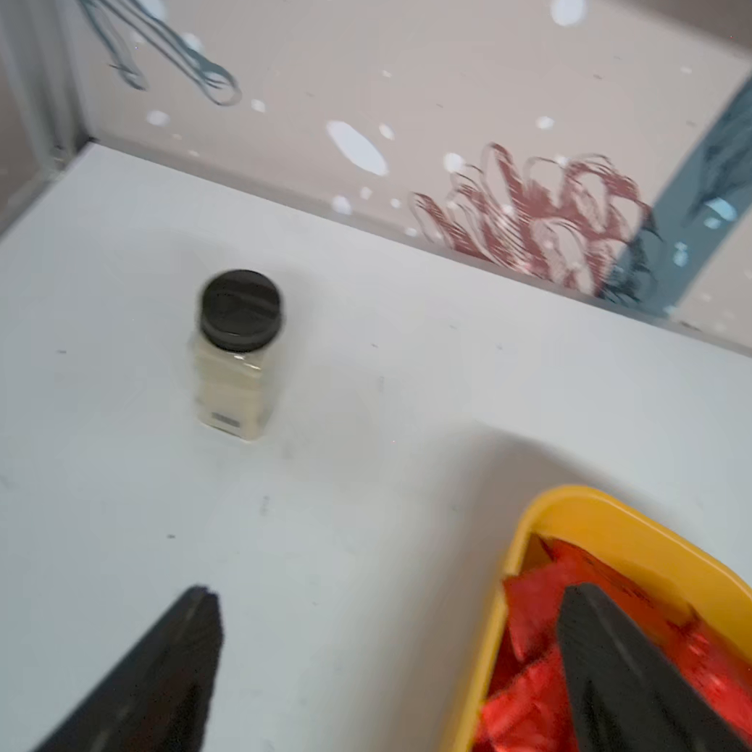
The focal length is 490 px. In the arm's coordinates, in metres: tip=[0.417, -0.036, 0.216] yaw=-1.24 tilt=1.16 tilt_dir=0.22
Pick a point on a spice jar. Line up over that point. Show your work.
Spice jar: at (240, 302)
Going straight down, the gripper lands at: (289, 692)
Error right in the picture ≈ -0.055 m
Error up in the picture ≈ 0.147 m
Picture right, in the arm's axes = (cos(yaw), sin(yaw)) = (cos(-1.24), sin(-1.24)) = (0.325, -0.946)
Picture up, in the arm's axes = (-sin(yaw), cos(yaw)) = (0.946, 0.325)
Move = error right · picture right + error up · picture up = -0.055 · (0.325, -0.946) + 0.147 · (0.946, 0.325) = (0.121, 0.100) m
Goal = tip + move = (0.417, -0.036) + (0.121, 0.100) = (0.538, 0.064) m
Length of the move = √(0.121² + 0.100²) = 0.157 m
Lined up before moving (within 0.02 m)? 0.157 ≥ 0.02, so no
